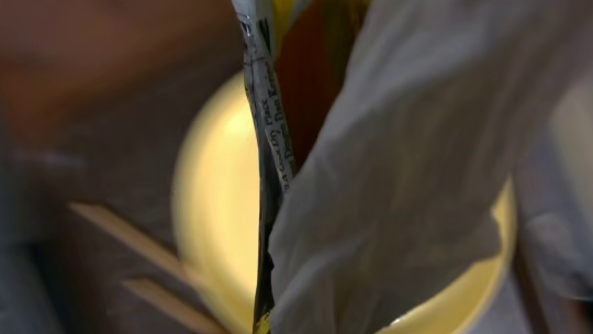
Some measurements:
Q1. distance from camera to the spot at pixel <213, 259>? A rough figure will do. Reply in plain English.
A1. Looking through the camera, the spot at pixel <213, 259> is about 23 cm away.

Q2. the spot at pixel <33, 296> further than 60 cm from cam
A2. no

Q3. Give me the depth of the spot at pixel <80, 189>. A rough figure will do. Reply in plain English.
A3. The estimated depth of the spot at pixel <80, 189> from the camera is 25 cm.

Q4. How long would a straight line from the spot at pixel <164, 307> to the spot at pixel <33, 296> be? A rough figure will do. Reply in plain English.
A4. The spot at pixel <33, 296> lies at a distance from the spot at pixel <164, 307> of about 9 cm.

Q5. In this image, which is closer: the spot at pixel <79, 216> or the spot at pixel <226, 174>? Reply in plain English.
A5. Of the two, the spot at pixel <79, 216> and the spot at pixel <226, 174>, the one nearest the camera is the spot at pixel <226, 174>.

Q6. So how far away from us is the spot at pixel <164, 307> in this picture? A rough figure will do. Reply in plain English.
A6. The z-distance from the camera to the spot at pixel <164, 307> is 25 cm.

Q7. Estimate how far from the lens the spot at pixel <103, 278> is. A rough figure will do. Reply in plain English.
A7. The spot at pixel <103, 278> is at a depth of 26 cm.

